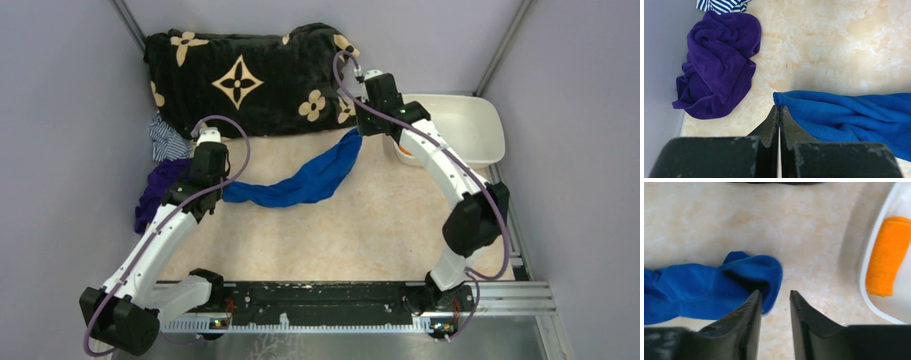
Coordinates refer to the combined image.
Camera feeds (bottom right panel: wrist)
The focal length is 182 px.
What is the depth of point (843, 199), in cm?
34.5
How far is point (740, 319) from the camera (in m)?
0.085
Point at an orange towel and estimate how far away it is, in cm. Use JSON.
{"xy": [890, 254], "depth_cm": 28.9}
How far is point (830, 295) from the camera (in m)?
0.357
